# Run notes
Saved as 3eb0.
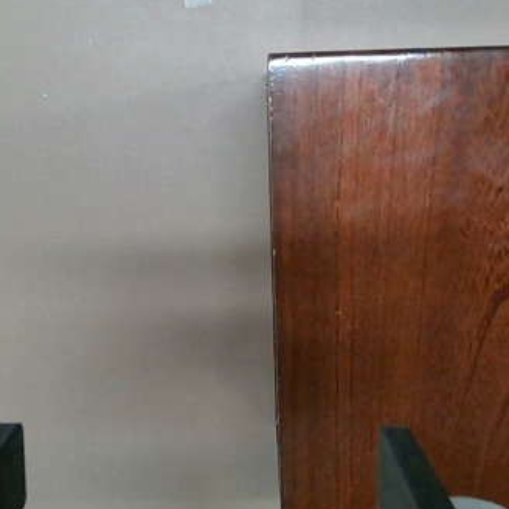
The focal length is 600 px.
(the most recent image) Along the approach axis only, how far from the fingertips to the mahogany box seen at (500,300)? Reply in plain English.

Along the gripper's pointing direction, the mahogany box seen at (500,300) lies ahead of the fingertips by 191 mm.

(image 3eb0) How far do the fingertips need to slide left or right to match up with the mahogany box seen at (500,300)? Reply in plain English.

The arm's lateral step to align the jaws with the mahogany box seen at (500,300) is 164 mm to the right.

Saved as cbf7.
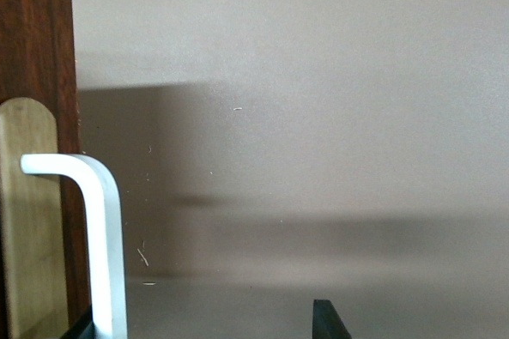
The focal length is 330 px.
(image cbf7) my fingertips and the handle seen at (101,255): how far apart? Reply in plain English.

The distance from the fingertips to the handle seen at (101,255) is 70 mm.

